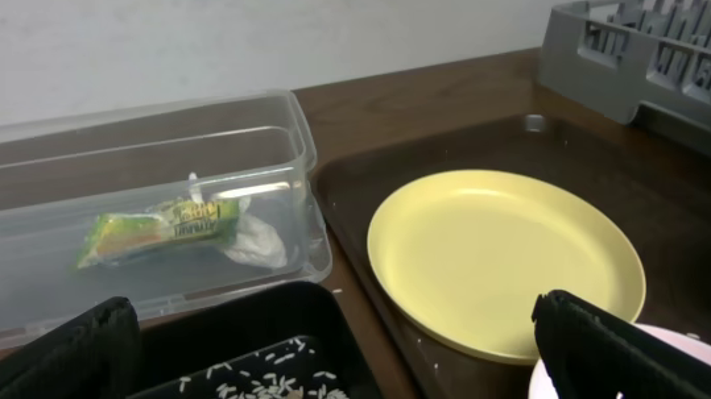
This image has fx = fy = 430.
State the lateral offset of the green-yellow wrapper near (x=181, y=221) with respect to the gripper tips.
(a) 11.5 cm right
(b) 11.5 cm left
-> (b) 11.5 cm left
Teleop check — nudging the hand 9.7 cm forward, would it still be short of the brown tray near (x=686, y=224)?
(a) No
(b) Yes
-> (b) Yes
Where's the brown tray near (x=686, y=224) relative to the claw, left or right?
(a) right
(b) left
-> (a) right
Looking at this frame, how far are the fingertips from the yellow plate near (x=486, y=239)?
(a) 27.2 cm
(b) 12.4 cm
-> (a) 27.2 cm
Going 50 cm along the direction the fingers point: short of the green-yellow wrapper near (x=181, y=221) still?
(a) No
(b) Yes
-> (a) No
